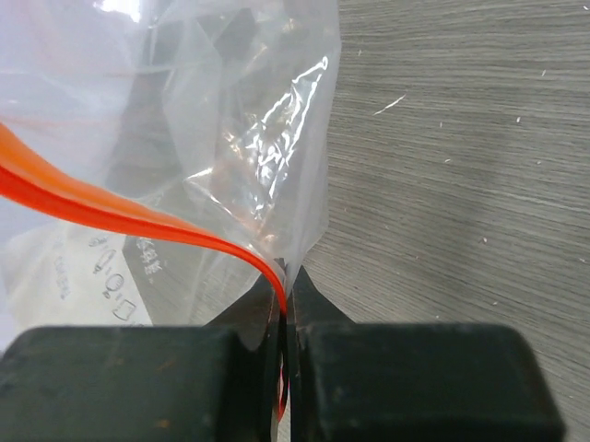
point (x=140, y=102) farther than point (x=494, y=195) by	21 cm
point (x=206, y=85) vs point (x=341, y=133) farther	point (x=206, y=85)
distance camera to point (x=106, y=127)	43 cm
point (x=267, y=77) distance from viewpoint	34 cm
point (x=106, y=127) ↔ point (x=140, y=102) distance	5 cm
